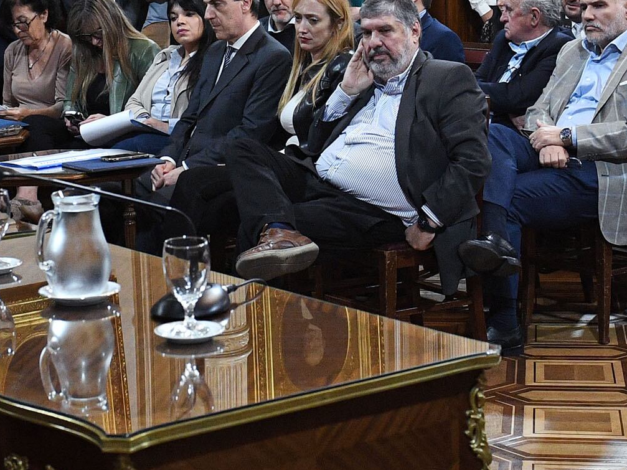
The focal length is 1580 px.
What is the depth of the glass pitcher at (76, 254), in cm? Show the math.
Opposite edges: (58, 191), (83, 302)
Physical size ≈ 21.0 cm
Size in the image = √((83 − 58)² + (302 − 191)²) = 114 px
Distance from the camera = focal length × physical size ÷ size in the image = 1580 × 21.0 ÷ 114 = 291.1 cm
